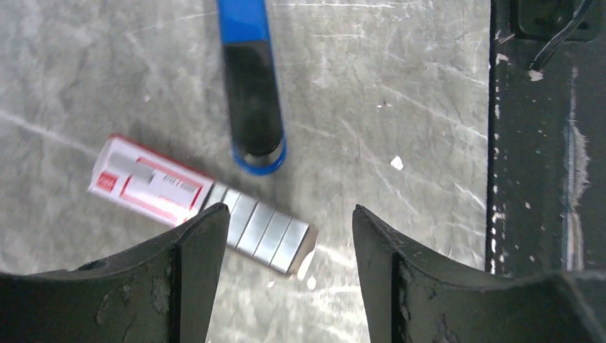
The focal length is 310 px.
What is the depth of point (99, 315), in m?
0.06
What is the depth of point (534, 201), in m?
0.24
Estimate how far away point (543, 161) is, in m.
0.24
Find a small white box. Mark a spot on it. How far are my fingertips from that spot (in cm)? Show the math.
Where the fingertips would meet: at (289, 209), depth ≈ 14.9 cm
Small white box: at (141, 180), depth ≈ 18.9 cm
Ahead = object depth − fingertip depth = 18.9 − 14.9 = 4.0 cm
Right of the fingertips ≈ -9.3 cm
Down from the fingertips ≈ -1.3 cm
Straight-line distance = √(ahead² + right² + down²) = √(4.0² + (-9.3)² + (-1.3)²) = 10.2 cm
